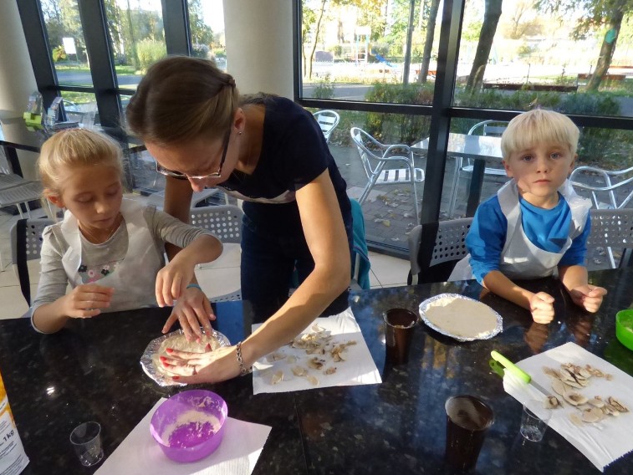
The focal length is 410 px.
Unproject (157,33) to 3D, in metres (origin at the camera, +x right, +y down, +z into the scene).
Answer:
(-1.41, -1.80, 3.58)

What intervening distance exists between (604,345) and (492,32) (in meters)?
2.01

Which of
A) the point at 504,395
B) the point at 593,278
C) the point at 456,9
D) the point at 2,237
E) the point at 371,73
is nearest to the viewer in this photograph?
the point at 504,395

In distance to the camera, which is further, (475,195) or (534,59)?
(475,195)

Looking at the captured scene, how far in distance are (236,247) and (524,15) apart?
7.90 feet

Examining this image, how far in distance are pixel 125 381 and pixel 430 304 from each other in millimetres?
751

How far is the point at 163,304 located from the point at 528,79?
2.35 meters

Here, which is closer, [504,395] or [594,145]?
[504,395]

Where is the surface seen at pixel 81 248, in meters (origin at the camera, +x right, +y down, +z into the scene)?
(-0.71, 0.03, 1.21)

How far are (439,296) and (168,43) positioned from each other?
346cm

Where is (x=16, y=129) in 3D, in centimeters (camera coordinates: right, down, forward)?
(-256, -92, 341)

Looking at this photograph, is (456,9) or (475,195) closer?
(456,9)

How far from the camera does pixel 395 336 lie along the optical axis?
0.88 meters

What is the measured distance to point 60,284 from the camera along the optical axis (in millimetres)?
1163

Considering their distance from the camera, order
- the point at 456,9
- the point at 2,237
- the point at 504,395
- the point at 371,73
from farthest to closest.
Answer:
the point at 2,237
the point at 371,73
the point at 456,9
the point at 504,395

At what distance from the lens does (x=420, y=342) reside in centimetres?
97

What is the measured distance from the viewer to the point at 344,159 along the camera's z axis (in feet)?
10.9

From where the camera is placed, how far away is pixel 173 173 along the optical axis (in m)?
0.96

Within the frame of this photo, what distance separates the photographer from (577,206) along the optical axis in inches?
53.8

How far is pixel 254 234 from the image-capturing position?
4.58 ft

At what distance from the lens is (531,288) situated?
4.01ft

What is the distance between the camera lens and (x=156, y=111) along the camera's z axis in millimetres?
775

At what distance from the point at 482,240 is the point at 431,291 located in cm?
30
